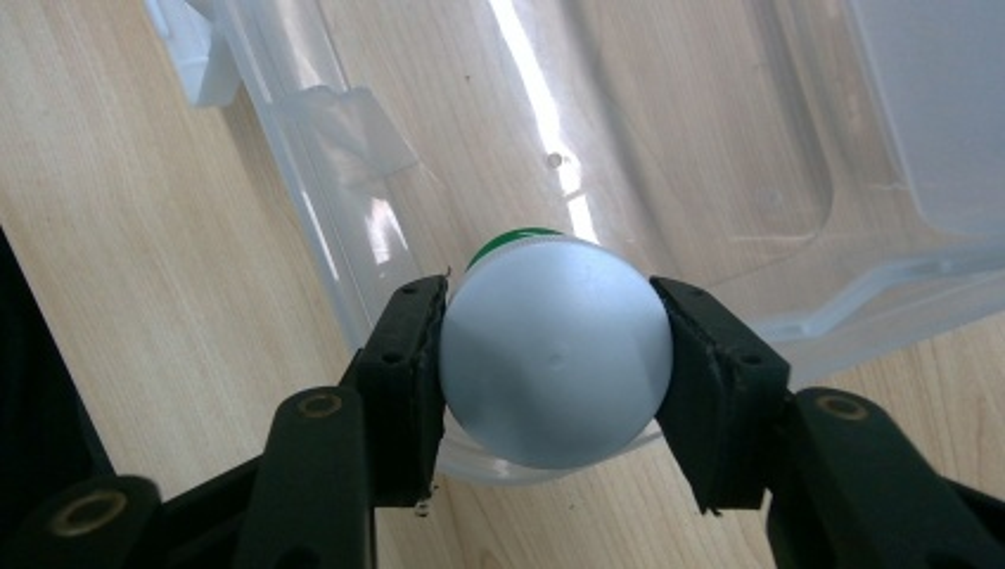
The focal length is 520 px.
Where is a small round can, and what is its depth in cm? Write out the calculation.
Position in the image: (551, 361)
Edge pixels: (557, 235), (557, 470)
Span in the image = 470 − 235 = 235 px
Physical span ≈ 3.9 cm
Depth = focal length × physical span / span in the image = 520 × 3.9 / 235 = 8.6 cm
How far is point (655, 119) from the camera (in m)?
0.212
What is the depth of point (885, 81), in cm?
21.5
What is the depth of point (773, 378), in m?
0.069
